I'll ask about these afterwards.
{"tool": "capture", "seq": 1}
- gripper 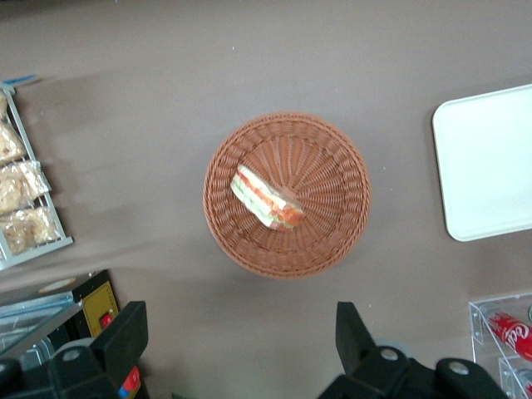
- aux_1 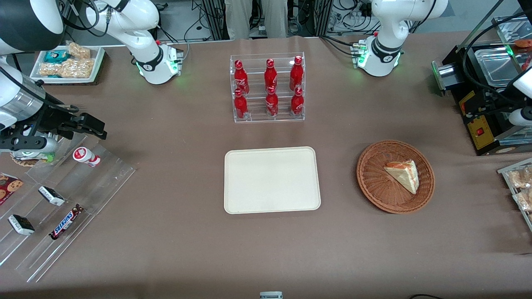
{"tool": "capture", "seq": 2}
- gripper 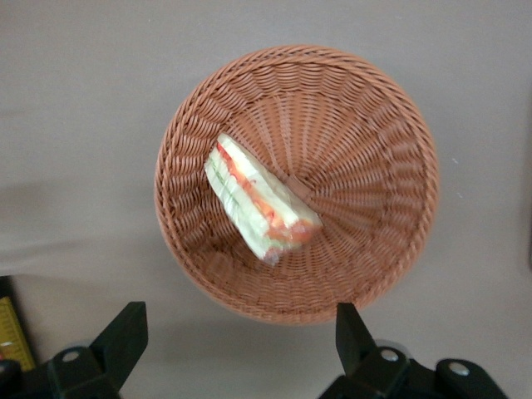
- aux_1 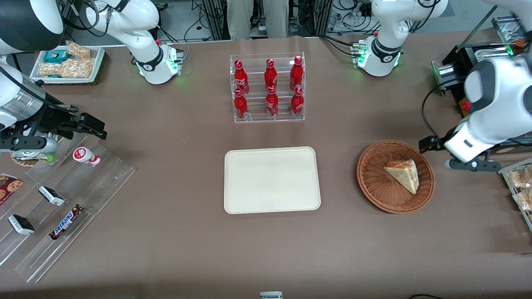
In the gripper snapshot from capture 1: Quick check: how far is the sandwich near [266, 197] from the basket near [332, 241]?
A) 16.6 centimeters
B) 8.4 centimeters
A) 16.6 centimeters
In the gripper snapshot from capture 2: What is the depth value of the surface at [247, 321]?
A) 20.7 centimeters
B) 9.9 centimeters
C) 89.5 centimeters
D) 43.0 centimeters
D) 43.0 centimeters
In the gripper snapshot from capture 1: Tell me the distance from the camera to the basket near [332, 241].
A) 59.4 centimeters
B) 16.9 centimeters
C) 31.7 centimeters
A) 59.4 centimeters
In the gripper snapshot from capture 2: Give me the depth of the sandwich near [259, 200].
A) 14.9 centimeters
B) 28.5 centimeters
B) 28.5 centimeters
